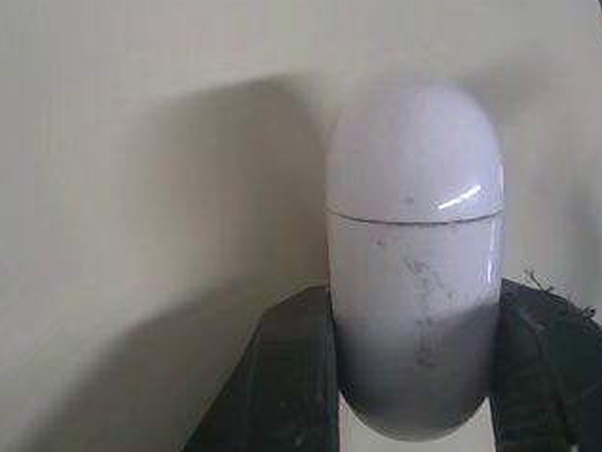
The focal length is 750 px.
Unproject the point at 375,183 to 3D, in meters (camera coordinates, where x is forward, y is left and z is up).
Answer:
(0.079, -0.008, 0.005)

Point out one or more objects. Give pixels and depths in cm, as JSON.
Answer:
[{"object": "case", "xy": [411, 247], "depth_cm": 7.9}]

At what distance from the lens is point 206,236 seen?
9.4cm

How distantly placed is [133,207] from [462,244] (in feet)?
0.124

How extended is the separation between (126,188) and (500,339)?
0.047 m

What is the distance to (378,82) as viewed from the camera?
87mm

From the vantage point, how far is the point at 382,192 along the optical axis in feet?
0.259

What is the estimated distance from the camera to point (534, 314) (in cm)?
7.8

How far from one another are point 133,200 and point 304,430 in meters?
0.036

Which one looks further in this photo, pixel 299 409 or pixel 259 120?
pixel 259 120

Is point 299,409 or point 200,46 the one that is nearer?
point 299,409

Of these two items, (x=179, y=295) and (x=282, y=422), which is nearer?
(x=282, y=422)

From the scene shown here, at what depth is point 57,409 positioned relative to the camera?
0.073m

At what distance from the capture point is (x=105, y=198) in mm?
82

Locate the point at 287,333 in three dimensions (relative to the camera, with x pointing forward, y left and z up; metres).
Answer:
(0.077, 0.001, -0.011)

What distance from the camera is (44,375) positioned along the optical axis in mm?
72

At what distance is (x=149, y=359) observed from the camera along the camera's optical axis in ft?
0.273
